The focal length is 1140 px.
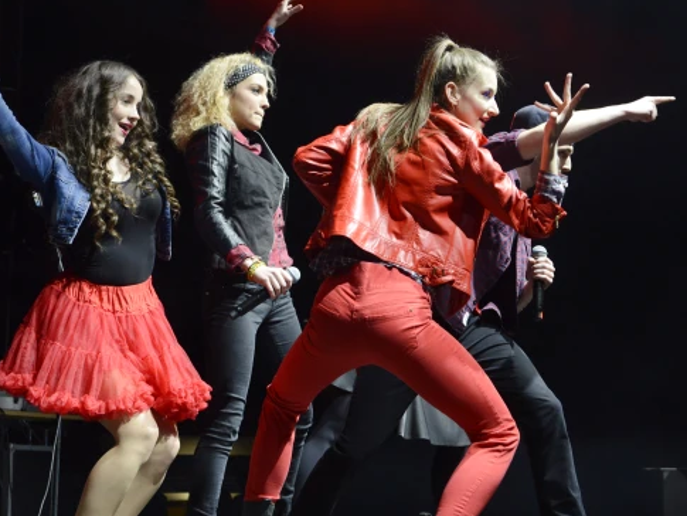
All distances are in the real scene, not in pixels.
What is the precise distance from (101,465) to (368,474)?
16.6 feet

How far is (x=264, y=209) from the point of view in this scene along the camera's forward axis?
3.35m

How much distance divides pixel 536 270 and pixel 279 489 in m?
0.99

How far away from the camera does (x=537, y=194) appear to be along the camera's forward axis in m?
2.53

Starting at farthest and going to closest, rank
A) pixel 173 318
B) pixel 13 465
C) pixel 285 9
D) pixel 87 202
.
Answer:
1. pixel 173 318
2. pixel 13 465
3. pixel 285 9
4. pixel 87 202

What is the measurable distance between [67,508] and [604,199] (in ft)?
13.8

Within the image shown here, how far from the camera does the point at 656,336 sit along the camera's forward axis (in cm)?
688

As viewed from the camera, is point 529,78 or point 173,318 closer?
point 529,78

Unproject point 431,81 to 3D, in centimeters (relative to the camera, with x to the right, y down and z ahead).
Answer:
(21, -42, 270)

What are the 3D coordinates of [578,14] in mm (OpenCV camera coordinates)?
(1445, -1494, 6920)

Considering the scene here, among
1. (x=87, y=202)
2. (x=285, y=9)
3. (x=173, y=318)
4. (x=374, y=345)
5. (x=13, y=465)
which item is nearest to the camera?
(x=374, y=345)

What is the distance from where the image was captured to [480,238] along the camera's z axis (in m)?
3.04

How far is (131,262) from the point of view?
3.00 metres

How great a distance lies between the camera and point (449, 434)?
4104 millimetres

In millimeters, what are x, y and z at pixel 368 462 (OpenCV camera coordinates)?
(174, 1394, 7743)

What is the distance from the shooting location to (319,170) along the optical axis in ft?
8.82

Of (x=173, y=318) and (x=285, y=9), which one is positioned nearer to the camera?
(x=285, y=9)

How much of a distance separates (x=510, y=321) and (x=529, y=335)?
4178 mm

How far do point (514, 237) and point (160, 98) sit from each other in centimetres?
607

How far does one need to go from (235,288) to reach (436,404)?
0.89 meters

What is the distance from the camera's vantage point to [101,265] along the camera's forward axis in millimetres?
2959

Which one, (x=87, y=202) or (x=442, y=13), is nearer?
(x=87, y=202)

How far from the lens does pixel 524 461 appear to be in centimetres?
726
